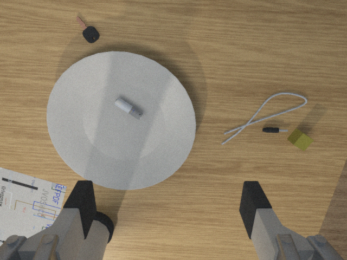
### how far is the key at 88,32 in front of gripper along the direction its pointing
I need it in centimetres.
29.2

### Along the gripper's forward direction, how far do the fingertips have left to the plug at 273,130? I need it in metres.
0.280

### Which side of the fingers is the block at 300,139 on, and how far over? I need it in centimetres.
right: 23.2

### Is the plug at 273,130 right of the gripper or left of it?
right

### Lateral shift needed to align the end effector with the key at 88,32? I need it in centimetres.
left: 12.6

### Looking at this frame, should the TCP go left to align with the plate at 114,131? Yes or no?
yes

